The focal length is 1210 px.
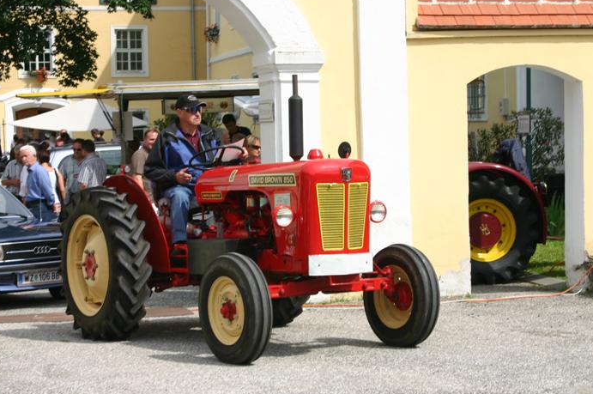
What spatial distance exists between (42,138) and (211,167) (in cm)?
2734

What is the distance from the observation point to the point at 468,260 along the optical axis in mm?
12296

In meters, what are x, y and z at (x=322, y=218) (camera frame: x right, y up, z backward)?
(0.18, -0.15, -8.45)

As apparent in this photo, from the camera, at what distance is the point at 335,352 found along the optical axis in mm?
8729

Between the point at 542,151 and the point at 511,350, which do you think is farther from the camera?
the point at 542,151

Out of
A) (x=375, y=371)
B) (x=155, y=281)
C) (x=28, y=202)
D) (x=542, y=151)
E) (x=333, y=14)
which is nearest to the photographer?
(x=375, y=371)

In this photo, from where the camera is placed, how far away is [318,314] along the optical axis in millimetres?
11049

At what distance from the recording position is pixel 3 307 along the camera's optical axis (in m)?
12.4

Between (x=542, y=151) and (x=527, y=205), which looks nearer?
(x=527, y=205)

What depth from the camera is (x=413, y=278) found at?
8.65 meters

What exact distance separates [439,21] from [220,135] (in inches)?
200

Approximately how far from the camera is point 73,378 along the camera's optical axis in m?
7.75

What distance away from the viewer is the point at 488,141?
2248 cm

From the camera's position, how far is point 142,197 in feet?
31.5

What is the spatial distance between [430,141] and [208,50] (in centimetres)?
2872

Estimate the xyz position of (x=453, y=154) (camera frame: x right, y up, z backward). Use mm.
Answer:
(1586, 433, -12224)

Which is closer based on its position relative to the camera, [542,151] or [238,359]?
[238,359]

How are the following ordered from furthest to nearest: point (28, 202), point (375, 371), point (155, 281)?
point (28, 202)
point (155, 281)
point (375, 371)

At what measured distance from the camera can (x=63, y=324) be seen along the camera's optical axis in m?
10.7

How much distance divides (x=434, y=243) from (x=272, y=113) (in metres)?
2.10

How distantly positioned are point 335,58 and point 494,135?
10927 millimetres

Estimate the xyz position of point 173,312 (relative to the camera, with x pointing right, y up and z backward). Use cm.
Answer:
(-115, -108, -1132)

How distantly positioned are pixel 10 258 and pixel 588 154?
5935mm
